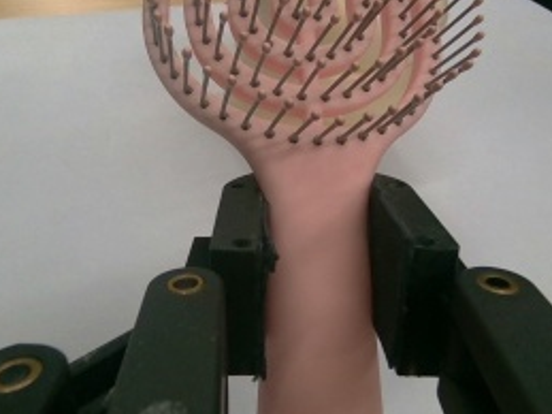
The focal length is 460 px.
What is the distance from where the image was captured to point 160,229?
0.710ft

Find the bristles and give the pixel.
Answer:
(316,48)

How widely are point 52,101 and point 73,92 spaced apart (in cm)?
1.4

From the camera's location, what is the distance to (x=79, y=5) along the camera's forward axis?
14.54 inches

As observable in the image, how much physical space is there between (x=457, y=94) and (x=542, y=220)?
0.129m

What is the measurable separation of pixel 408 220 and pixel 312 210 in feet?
0.059

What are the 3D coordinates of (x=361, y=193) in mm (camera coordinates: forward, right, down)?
(85, 16, -3)

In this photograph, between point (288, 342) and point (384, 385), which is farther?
point (384, 385)

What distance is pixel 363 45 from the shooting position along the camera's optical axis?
3.70 inches

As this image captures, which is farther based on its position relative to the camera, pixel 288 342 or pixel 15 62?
pixel 15 62

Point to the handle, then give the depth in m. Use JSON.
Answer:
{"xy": [316, 272], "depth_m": 0.086}

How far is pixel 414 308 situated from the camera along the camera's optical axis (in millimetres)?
73

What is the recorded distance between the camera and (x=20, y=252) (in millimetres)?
192

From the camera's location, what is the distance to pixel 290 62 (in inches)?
3.44

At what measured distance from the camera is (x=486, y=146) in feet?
1.059

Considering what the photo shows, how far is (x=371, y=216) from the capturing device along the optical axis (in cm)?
8.6

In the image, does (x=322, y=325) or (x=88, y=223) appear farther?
(x=88, y=223)

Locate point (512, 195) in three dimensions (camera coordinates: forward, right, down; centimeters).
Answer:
(29.1, 14.8, -0.7)

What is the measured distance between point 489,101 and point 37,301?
1.129 ft
